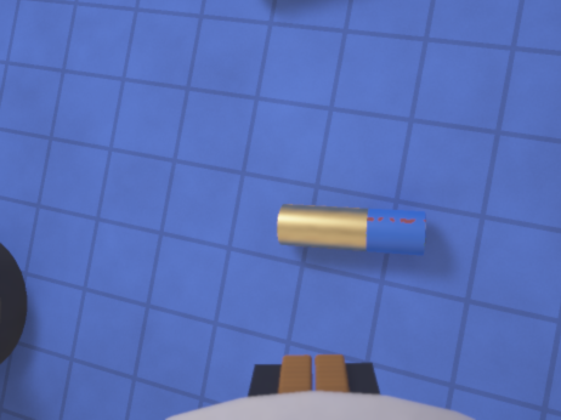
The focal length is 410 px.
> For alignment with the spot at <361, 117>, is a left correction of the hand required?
No.
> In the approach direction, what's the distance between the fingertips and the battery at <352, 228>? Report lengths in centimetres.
Roughly 9.3 cm.
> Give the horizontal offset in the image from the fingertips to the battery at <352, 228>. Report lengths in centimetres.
Approximately 1.9 cm right.
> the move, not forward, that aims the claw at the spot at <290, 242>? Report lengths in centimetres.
Roughly 1.0 cm left and 0.8 cm up.
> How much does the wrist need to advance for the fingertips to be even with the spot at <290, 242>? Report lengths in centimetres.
10.1 cm more.
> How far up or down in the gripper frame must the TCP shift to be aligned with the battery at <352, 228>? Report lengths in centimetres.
Approximately 1.7 cm up.
